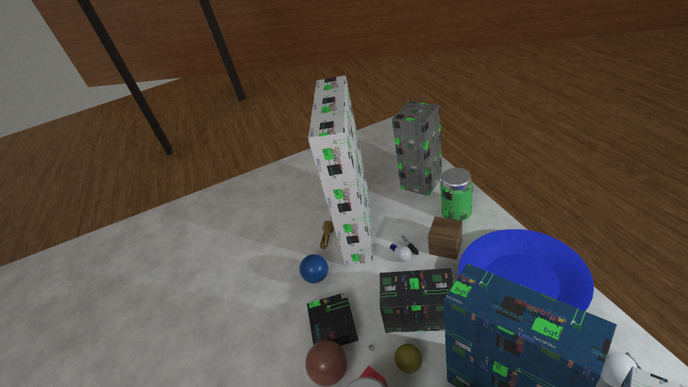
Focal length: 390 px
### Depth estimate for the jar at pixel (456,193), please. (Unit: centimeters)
77.6 centimeters

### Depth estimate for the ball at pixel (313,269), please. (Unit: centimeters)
74.4 centimeters

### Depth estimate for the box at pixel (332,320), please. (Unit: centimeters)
67.6 centimeters

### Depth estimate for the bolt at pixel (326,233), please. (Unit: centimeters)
85.1 centimeters

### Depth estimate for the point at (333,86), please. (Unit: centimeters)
72.5 centimeters

